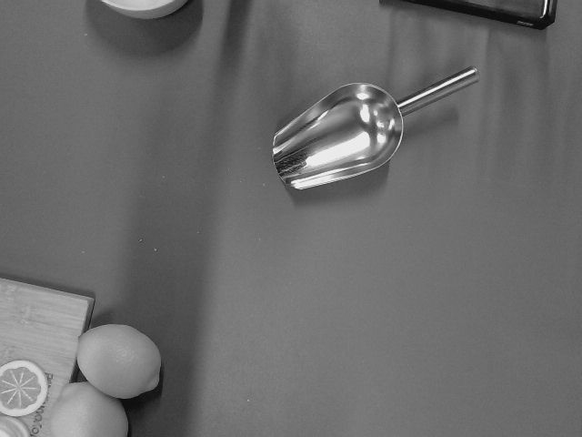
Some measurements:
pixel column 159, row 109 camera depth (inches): 19.2
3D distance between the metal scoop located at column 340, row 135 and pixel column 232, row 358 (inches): 11.1
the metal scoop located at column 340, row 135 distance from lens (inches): 18.7
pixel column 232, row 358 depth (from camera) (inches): 18.8
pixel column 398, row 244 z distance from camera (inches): 19.5
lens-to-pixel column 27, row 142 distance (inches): 18.8
